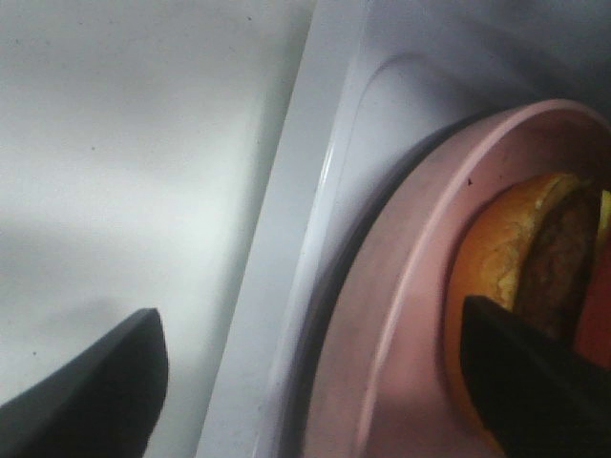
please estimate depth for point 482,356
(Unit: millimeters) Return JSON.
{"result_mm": 106}
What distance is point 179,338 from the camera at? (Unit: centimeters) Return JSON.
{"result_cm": 17.3}
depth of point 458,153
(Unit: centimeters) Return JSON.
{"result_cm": 13.4}
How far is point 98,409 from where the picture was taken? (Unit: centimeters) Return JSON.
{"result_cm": 9.0}
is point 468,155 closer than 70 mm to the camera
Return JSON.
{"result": false}
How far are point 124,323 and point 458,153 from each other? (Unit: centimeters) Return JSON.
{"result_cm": 9.6}
